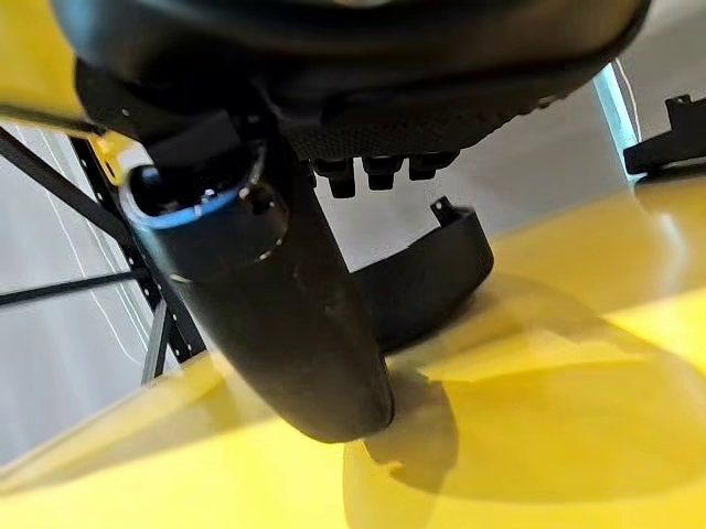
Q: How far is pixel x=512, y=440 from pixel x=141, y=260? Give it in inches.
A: 27.6 in.
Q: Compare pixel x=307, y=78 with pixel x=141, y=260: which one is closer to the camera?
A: Pixel x=307, y=78.
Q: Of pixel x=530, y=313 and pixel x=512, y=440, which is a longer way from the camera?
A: Pixel x=530, y=313.
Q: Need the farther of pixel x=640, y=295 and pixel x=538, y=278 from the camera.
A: Pixel x=538, y=278.
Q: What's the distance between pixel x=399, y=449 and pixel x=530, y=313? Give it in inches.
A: 3.2 in.
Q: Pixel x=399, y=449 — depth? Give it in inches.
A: 3.5 in.
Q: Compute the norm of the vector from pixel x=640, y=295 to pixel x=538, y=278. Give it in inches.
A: 2.1 in.
